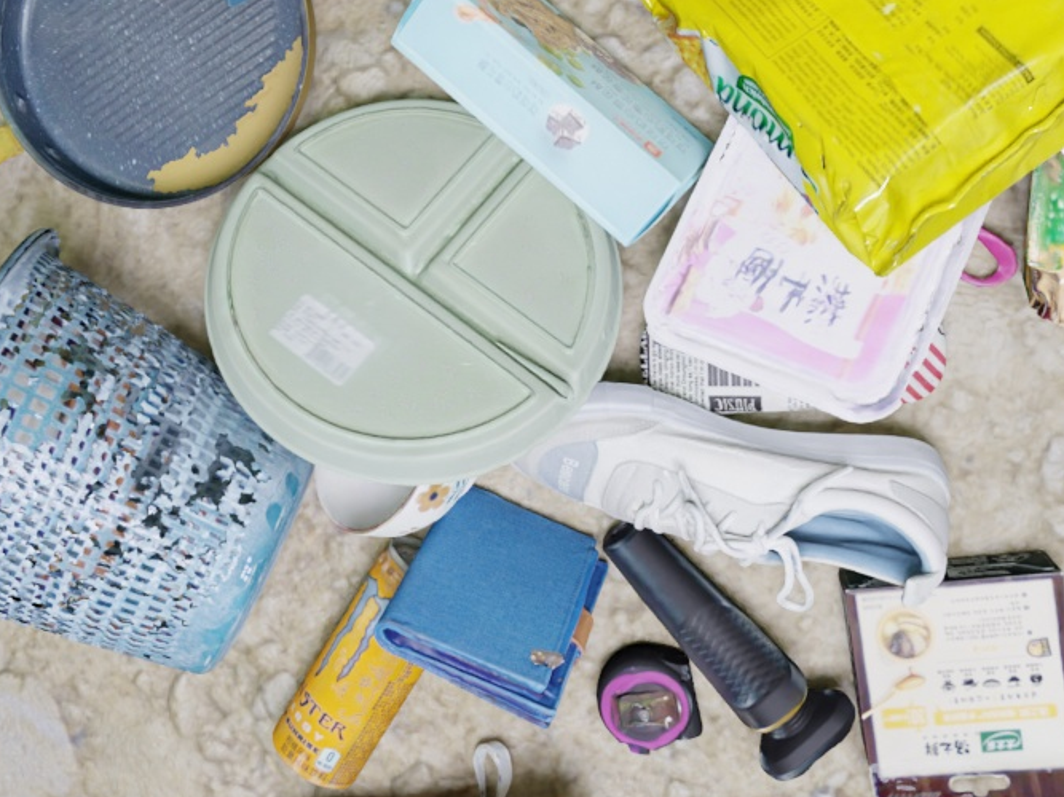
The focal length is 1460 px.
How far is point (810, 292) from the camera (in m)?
0.729
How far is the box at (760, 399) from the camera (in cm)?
80.8
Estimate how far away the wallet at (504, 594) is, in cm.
80.6
